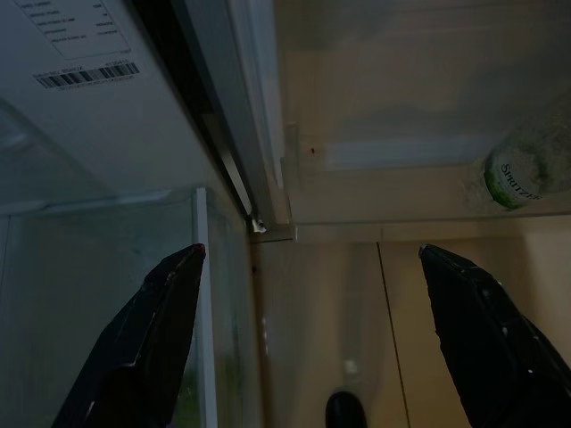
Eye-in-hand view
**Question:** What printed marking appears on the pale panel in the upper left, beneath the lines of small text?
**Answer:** A barcode made of dark vertical bars is printed there.

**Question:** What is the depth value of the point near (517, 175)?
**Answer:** 27.1 cm.

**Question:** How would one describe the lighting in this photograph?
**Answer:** Very dim and shadowy.

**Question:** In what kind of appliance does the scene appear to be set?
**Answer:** An open refrigerator.

